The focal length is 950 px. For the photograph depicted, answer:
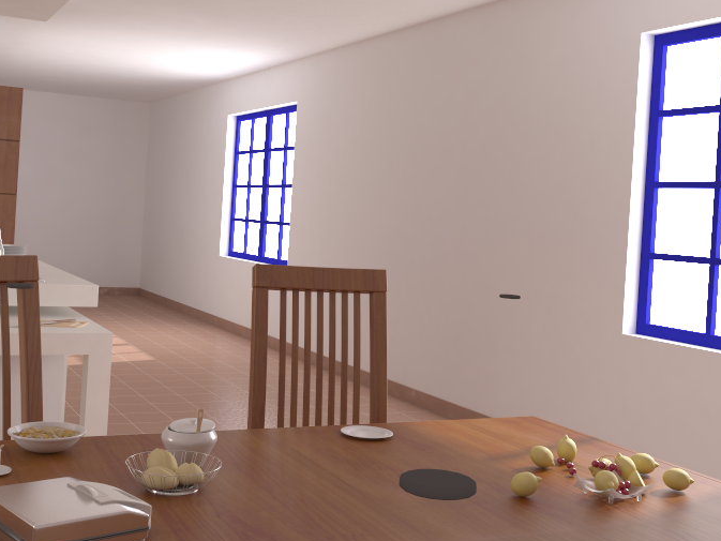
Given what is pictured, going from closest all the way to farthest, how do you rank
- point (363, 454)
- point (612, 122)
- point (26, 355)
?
point (363, 454), point (26, 355), point (612, 122)

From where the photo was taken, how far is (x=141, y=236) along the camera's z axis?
1223cm

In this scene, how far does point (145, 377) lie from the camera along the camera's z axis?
650cm

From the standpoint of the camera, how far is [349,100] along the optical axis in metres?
7.15

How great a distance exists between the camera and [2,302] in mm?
1974

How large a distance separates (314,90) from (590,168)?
3432mm

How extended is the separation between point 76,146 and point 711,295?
923cm

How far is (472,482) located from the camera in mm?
222

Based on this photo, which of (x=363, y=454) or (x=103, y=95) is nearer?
(x=363, y=454)

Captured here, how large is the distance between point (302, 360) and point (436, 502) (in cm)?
622

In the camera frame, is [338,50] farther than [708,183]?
Yes

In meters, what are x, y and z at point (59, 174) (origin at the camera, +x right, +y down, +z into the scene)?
(-3.76, -1.20, 11.67)

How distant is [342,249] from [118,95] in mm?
5516

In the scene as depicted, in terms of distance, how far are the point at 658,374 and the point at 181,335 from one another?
5.26 metres

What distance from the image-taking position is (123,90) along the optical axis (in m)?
10.9

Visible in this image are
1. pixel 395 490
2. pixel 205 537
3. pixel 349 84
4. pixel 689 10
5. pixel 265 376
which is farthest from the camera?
pixel 349 84

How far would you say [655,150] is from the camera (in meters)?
4.54

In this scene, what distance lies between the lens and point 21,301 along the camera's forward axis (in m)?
2.00

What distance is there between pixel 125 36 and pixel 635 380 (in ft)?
15.9

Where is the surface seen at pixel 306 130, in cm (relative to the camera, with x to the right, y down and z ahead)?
(-44, -116, 782)

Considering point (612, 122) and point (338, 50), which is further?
point (338, 50)

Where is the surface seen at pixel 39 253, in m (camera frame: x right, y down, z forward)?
(-3.99, -0.21, 11.64)

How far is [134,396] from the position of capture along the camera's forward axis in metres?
5.83
